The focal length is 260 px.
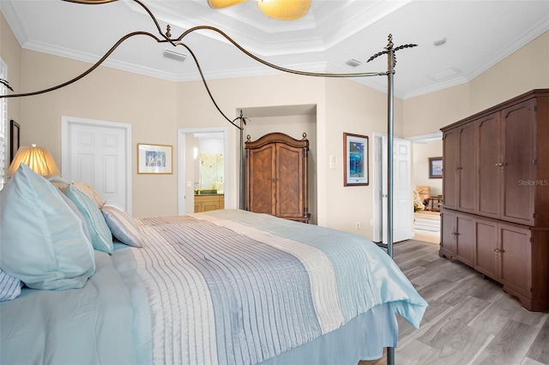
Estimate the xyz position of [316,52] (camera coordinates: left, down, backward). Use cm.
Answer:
(-59, -180, -360)

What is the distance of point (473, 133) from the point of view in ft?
10.8

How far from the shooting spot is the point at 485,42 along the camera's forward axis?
3.24m

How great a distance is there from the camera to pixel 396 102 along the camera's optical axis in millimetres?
5133

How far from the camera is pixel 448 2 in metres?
2.53

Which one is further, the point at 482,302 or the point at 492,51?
the point at 492,51

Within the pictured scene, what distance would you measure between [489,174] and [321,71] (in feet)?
8.54

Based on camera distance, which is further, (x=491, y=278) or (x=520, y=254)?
(x=491, y=278)

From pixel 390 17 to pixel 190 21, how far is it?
2211 mm

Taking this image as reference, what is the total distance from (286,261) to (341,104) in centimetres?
357

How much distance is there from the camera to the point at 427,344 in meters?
1.85

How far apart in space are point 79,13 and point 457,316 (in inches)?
186

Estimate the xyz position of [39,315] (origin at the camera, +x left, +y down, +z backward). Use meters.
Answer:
(0.68, 0.39, -0.75)

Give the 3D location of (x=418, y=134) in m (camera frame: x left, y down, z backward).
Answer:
(-2.76, -0.93, -4.98)

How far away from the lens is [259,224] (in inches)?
79.9

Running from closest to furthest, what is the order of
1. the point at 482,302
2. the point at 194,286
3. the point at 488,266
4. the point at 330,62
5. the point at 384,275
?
1. the point at 194,286
2. the point at 384,275
3. the point at 482,302
4. the point at 488,266
5. the point at 330,62

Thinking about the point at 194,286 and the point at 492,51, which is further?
the point at 492,51

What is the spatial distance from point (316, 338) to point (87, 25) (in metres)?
3.82

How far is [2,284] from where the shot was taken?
0.79 meters

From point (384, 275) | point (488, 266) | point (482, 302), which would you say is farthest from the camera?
point (488, 266)

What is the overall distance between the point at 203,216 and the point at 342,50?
9.31 feet

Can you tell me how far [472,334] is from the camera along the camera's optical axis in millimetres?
1976

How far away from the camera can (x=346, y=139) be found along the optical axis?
424cm
